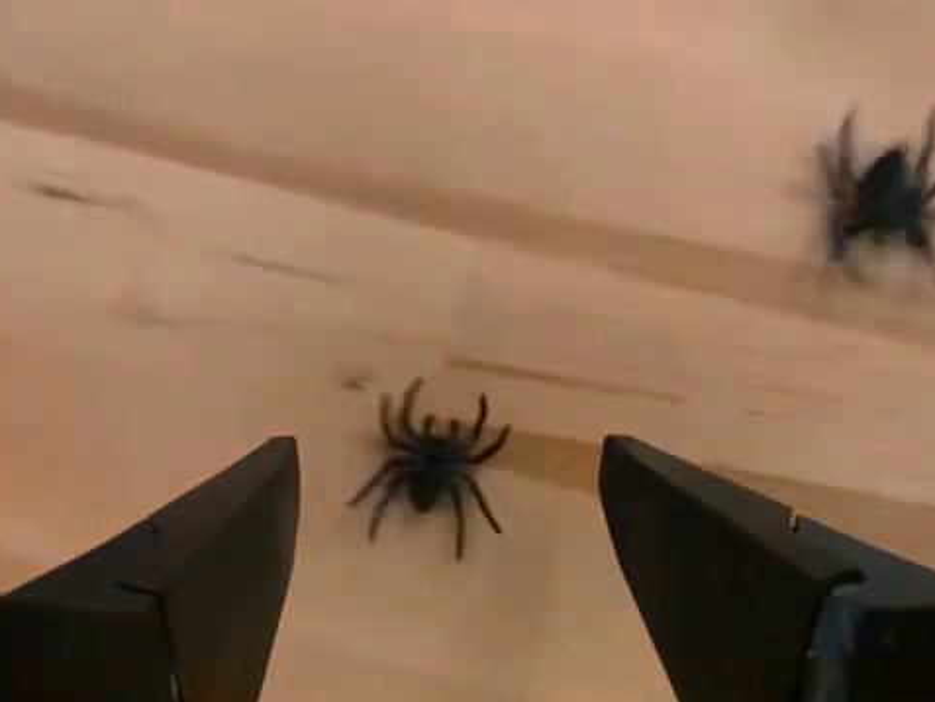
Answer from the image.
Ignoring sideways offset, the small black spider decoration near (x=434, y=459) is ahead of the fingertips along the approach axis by 1.7 cm.
